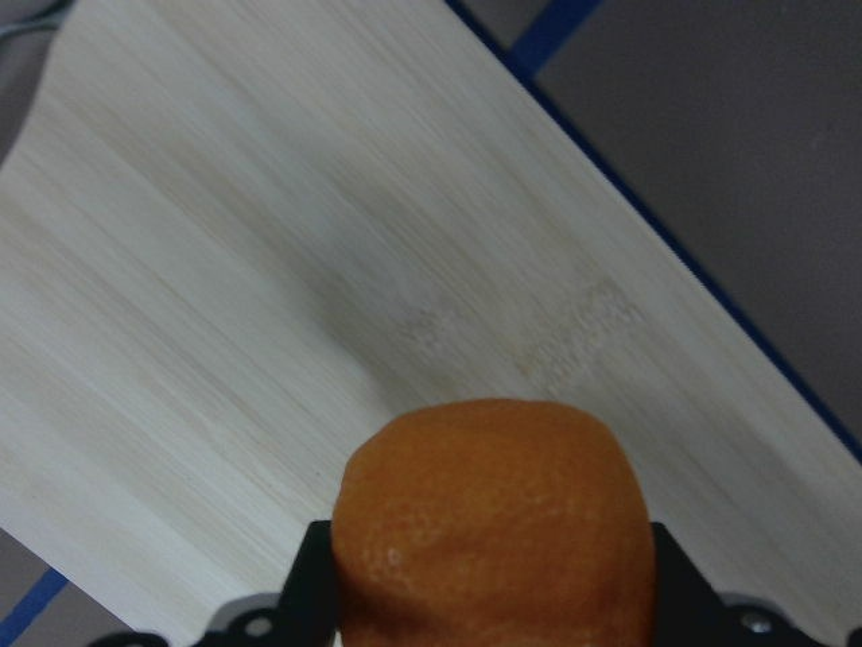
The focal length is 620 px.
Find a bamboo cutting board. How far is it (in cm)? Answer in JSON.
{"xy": [294, 223], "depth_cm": 18.7}
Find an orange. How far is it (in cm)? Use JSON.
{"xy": [492, 522], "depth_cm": 11.7}
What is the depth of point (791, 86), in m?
0.175
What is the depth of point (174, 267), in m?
0.196
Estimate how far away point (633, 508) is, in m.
0.129
